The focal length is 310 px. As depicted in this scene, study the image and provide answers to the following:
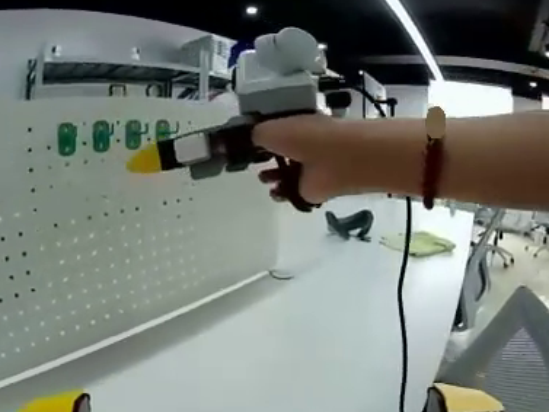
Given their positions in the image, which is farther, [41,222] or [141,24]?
[141,24]

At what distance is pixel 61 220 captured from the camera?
334 mm

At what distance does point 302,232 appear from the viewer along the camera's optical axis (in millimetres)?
1074

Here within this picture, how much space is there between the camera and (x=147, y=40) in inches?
108.46

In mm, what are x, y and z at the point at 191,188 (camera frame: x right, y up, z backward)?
(-139, 31, -507)

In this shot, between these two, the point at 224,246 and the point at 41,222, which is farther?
the point at 224,246

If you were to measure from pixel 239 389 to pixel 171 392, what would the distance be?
0.288ft

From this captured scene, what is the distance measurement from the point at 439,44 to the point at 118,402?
5.327m

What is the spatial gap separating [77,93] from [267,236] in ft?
8.479

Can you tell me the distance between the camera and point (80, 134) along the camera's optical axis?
0.343m

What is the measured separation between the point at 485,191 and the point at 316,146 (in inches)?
4.98

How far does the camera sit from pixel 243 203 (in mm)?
616

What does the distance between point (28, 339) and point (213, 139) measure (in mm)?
367

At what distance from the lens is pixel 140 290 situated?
444 millimetres

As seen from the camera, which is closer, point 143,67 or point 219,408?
point 219,408

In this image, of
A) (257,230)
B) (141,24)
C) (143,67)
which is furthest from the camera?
(141,24)

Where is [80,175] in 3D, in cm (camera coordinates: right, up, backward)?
(-25.4, 4.9, -35.1)

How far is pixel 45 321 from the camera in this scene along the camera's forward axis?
31.5cm

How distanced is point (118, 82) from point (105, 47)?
1.344 feet

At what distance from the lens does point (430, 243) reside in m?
0.943

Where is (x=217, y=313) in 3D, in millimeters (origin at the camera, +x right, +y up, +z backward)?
(-101, -191, -519)

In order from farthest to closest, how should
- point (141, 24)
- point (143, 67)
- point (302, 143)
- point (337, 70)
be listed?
point (337, 70)
point (141, 24)
point (143, 67)
point (302, 143)

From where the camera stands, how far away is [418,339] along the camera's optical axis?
0.440 meters
